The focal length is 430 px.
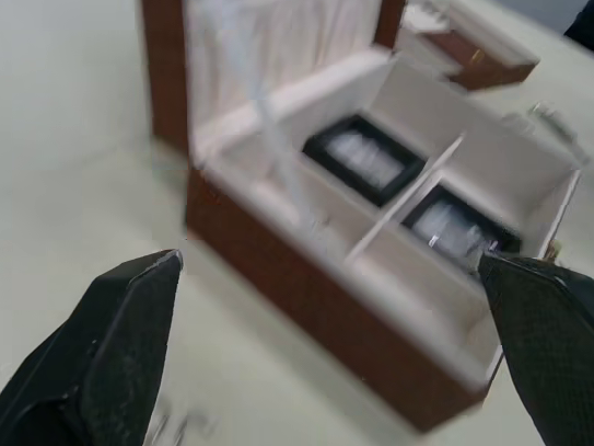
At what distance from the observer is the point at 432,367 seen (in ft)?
0.587

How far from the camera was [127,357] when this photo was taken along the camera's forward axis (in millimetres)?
69

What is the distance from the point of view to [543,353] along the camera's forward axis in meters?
0.076

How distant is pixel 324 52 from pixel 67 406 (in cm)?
28.7

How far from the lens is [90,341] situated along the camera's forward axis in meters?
0.061

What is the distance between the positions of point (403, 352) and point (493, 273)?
0.103 m

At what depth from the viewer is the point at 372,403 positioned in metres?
0.214

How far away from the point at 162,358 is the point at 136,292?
2.1cm

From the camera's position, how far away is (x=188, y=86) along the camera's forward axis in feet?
0.631

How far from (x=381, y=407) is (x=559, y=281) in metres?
0.161

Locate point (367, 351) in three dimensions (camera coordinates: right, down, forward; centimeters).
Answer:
(3.2, 6.0, 20.1)

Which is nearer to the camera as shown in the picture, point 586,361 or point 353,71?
point 586,361

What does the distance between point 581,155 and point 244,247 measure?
0.400 meters

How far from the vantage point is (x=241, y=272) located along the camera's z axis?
0.771 feet

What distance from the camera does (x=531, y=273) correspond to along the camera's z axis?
3.16 inches

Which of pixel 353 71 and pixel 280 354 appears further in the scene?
pixel 353 71

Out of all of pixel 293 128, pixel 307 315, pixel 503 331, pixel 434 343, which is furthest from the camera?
pixel 293 128

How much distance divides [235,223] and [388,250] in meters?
0.097

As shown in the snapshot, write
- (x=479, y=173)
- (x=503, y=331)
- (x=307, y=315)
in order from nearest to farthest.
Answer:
(x=503, y=331) < (x=307, y=315) < (x=479, y=173)

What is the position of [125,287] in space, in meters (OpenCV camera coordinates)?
(-0.029, 0.011, 0.072)

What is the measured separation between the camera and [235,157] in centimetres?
23.6

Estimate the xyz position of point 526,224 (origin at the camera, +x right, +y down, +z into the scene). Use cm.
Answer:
(17.0, 0.1, 31.9)

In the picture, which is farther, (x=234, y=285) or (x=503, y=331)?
(x=234, y=285)
